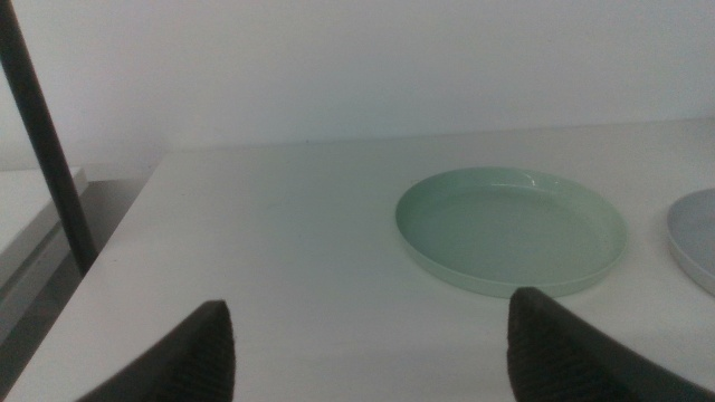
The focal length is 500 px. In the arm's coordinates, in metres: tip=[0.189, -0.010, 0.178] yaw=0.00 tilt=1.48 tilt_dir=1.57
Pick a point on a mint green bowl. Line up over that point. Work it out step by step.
Mint green bowl: pixel (513, 228)
Going straight down, the gripper lands: below the image
Error right in the image ≈ 0.127 m
Error up in the image ≈ 0.283 m
Image right, in the arm's axes = (cos(yaw), sin(yaw)) = (cos(0.00), sin(0.00)) = (1.000, 0.000)
Image up, in the arm's axes = (-sin(yaw), cos(yaw)) = (0.000, 1.000)
Move = error right · image right + error up · image up = 0.127 · (1.000, 0.000) + 0.283 · (0.000, 1.000) = (0.127, 0.283) m
Target = tip + move = (0.189, -0.010) + (0.127, 0.283) = (0.316, 0.273) m
Length of the move = √(0.127² + 0.283²) = 0.310 m
Lined up already (within 0.02 m)? 0.310 ≥ 0.02, so no
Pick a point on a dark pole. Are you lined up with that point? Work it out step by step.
Dark pole: pixel (46, 133)
Going straight down, the gripper lands: below the image
Error right in the image ≈ -0.231 m
Error up in the image ≈ 0.262 m
Image right, in the arm's axes = (cos(yaw), sin(yaw)) = (cos(0.00), sin(0.00)) = (1.000, 0.000)
Image up, in the arm's axes = (-sin(yaw), cos(yaw)) = (0.000, 1.000)
Move = error right · image right + error up · image up = -0.231 · (1.000, 0.000) + 0.262 · (0.000, 1.000) = (-0.231, 0.262) m
Target = tip + move = (0.189, -0.010) + (-0.231, 0.262) = (-0.042, 0.252) m
Length of the move = √((-0.231)² + 0.262²) = 0.349 m
Lined up (within 0.02 m)? 0.349 ≥ 0.02, so no
